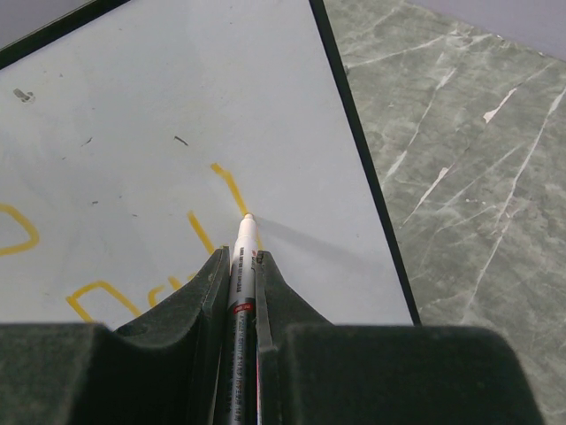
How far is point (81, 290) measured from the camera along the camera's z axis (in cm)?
18.0

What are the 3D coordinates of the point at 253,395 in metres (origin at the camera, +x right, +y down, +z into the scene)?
(-0.006, 0.039, 0.081)

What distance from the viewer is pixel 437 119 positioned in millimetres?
389

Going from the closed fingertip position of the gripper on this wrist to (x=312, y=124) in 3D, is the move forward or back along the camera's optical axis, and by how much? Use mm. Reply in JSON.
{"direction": "forward", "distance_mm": 20}

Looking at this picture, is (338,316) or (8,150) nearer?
(8,150)

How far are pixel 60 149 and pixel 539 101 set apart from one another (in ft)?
1.35

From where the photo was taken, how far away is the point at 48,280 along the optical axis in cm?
17.3

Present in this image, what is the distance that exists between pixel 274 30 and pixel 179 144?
5.9 cm

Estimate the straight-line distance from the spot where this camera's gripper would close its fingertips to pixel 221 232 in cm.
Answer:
3.9

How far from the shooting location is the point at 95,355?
0.04 m

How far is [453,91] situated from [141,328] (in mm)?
408

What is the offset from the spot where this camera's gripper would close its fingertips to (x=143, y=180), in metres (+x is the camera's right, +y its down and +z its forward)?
(-0.045, -0.032, 0.013)

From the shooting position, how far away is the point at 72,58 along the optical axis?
0.437 feet

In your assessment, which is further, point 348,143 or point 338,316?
point 338,316

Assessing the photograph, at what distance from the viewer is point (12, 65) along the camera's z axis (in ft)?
0.42

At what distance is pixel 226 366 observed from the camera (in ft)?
0.29

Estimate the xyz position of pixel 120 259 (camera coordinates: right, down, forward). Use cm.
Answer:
(-7.7, 2.2, 17.7)

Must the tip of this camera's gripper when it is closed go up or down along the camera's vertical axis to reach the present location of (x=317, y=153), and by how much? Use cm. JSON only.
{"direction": "up", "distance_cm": 4.5}

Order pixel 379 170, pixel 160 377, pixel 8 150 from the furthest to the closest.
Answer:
pixel 379 170 > pixel 8 150 > pixel 160 377

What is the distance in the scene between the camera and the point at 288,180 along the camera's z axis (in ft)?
0.59

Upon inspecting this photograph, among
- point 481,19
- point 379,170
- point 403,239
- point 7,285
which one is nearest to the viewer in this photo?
point 7,285

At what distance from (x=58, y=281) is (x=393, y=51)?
40.2 centimetres

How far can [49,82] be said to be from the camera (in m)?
0.14

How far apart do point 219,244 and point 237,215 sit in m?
0.02

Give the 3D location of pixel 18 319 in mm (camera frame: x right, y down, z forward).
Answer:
(-130, 52, 179)

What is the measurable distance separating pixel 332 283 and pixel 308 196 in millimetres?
59

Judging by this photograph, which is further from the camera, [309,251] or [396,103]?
[396,103]
